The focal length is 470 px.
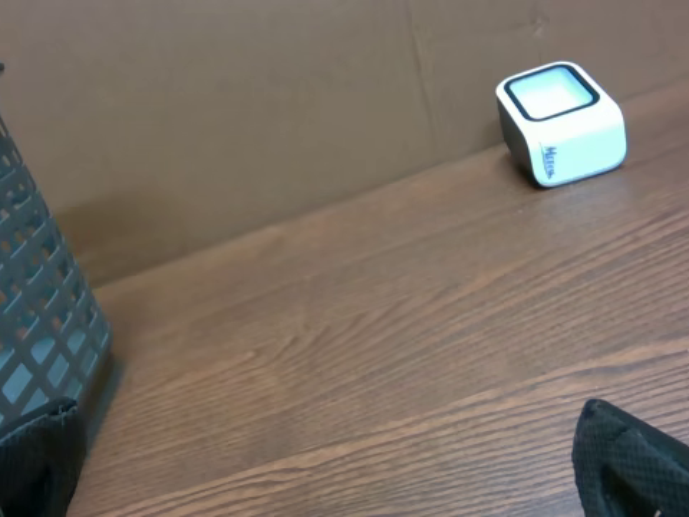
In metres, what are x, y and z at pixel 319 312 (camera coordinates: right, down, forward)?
(-0.024, 0.049, 0.424)

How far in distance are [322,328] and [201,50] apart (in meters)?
0.36

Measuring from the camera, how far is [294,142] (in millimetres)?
592

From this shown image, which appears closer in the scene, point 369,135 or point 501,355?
point 501,355

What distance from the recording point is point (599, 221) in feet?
1.34

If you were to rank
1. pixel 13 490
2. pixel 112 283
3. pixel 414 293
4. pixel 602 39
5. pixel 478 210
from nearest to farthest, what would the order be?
pixel 13 490, pixel 414 293, pixel 478 210, pixel 602 39, pixel 112 283

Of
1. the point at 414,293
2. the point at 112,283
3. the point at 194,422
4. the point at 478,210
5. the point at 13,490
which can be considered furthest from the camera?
the point at 112,283

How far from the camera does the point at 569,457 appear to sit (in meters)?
0.25

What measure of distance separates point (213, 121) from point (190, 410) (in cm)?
35.7

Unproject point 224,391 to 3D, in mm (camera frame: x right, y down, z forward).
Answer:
(-97, 107, 372)

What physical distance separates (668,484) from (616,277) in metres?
0.31

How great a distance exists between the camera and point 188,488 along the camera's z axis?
0.30 m

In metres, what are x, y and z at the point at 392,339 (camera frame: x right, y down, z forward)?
(0.037, 0.063, 0.364)

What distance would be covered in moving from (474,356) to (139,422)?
0.882 feet

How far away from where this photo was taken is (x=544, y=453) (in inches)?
9.93

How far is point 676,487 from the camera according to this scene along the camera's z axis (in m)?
0.07

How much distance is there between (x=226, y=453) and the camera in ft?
1.04

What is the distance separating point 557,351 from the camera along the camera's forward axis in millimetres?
306

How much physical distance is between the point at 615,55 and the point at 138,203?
63.1 cm

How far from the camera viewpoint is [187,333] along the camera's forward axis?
1.518 feet

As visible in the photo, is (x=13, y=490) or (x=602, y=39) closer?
(x=13, y=490)

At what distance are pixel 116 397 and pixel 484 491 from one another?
1.066ft

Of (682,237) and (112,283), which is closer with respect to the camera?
(682,237)
